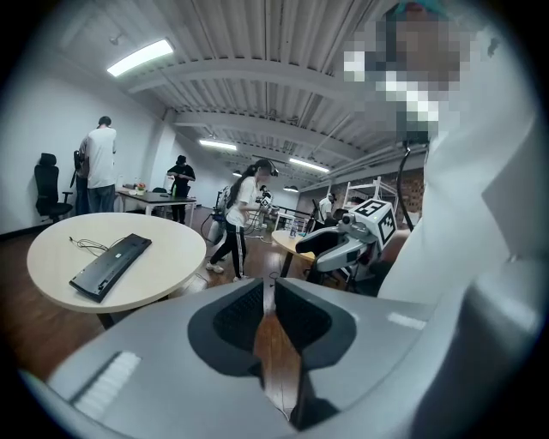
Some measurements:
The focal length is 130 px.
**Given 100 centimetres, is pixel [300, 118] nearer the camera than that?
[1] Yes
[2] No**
[2] No

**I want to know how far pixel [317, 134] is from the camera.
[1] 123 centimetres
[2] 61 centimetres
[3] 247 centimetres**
[3] 247 centimetres

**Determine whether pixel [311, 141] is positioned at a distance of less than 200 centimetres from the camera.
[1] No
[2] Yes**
[1] No

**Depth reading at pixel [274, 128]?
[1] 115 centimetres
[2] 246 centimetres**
[2] 246 centimetres

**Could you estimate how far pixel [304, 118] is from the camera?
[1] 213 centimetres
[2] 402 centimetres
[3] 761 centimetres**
[1] 213 centimetres

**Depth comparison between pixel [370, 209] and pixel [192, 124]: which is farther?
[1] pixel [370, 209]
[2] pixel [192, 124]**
[2] pixel [192, 124]

